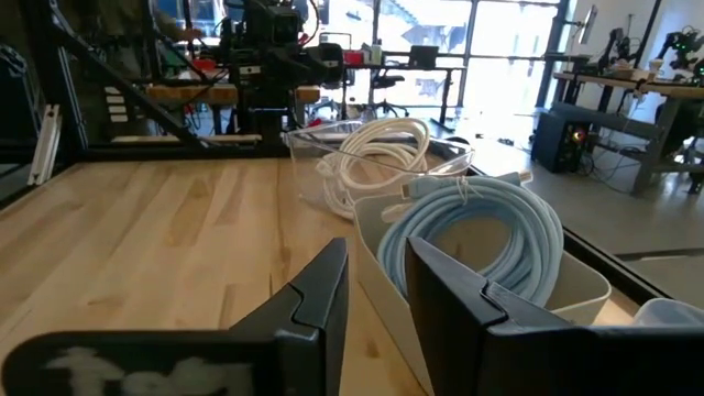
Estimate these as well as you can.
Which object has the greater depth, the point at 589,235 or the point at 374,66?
point at 374,66

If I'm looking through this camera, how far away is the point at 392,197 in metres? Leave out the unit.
0.38

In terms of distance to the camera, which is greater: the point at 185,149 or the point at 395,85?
point at 395,85

